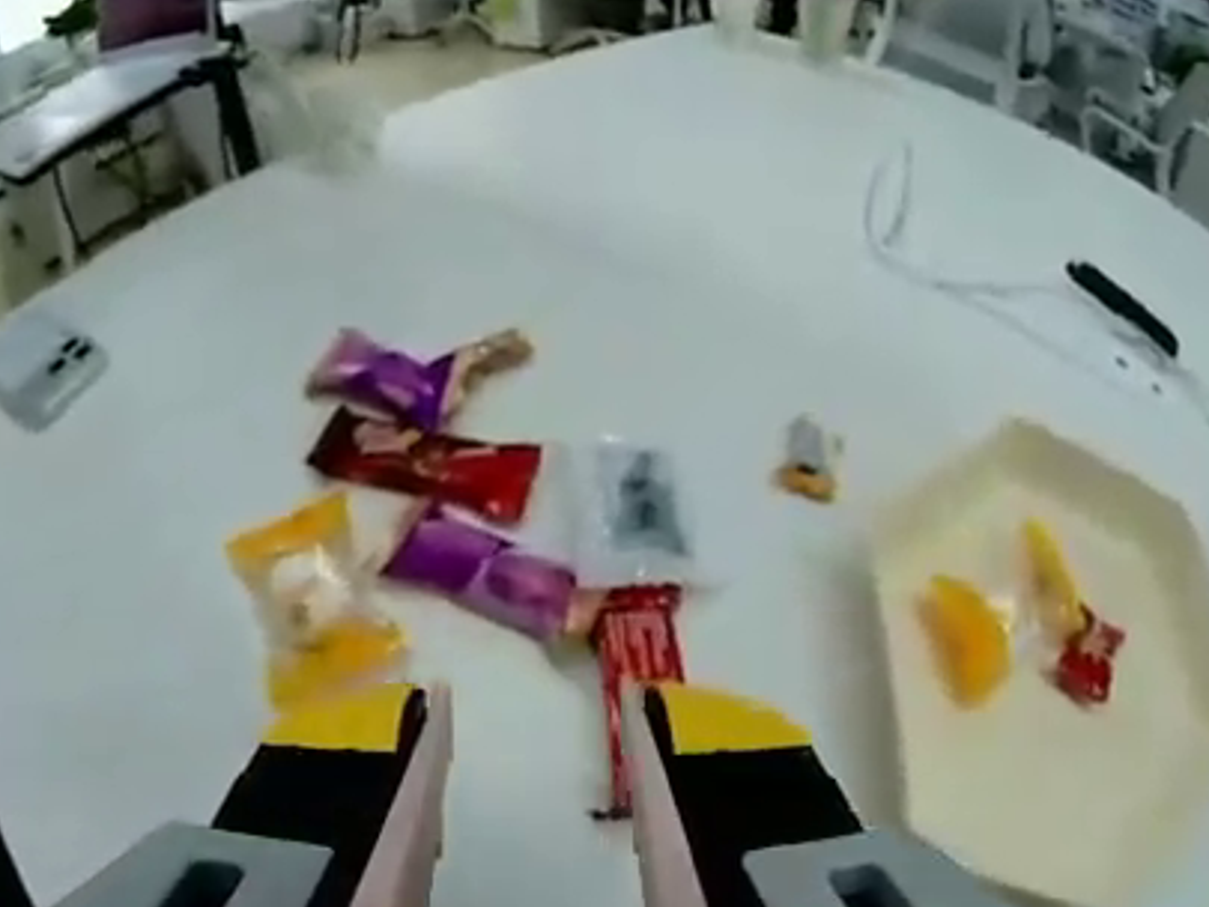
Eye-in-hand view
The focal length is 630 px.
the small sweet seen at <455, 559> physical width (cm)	3
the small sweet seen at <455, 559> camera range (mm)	214
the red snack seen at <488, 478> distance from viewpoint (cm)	25
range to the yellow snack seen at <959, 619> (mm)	176
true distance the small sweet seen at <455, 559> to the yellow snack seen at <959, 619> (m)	0.18
